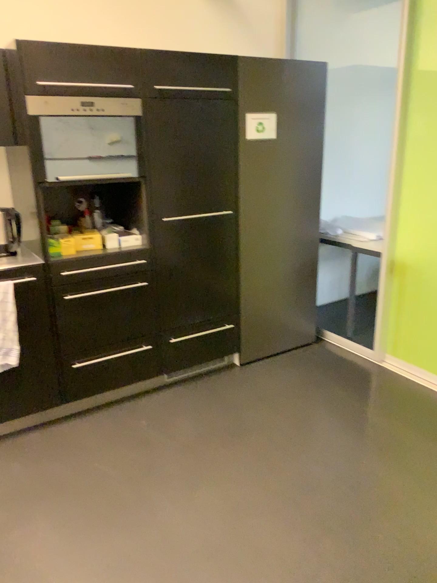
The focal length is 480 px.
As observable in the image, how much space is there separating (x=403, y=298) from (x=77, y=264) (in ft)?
6.52

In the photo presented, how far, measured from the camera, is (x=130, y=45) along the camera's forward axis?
2895 mm

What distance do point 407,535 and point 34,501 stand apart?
1.51 meters

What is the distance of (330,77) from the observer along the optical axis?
3830mm

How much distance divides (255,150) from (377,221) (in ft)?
5.69

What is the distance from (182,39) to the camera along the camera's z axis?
311 centimetres

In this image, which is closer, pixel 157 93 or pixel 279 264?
pixel 157 93

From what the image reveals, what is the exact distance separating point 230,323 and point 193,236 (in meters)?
0.64

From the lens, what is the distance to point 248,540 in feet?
5.99

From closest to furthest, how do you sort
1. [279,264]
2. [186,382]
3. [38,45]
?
[38,45]
[186,382]
[279,264]

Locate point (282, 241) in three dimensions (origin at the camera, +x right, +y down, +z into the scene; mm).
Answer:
(424, -286, 3162)

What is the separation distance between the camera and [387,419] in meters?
2.59

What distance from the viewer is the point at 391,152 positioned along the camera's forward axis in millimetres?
2854

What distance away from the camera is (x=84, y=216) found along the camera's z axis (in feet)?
9.15

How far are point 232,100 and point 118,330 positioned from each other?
1.43m

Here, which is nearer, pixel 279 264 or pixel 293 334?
pixel 279 264

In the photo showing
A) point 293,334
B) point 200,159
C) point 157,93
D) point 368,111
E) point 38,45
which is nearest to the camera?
point 38,45

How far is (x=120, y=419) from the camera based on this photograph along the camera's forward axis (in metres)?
2.64

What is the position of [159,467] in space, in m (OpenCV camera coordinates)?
(-0.27, 0.85, 2.25)

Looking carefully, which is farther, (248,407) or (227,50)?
(227,50)

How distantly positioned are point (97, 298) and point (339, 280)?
101 inches

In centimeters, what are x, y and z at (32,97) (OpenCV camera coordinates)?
(-83, -84, 216)

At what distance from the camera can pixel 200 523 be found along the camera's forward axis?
6.26 feet
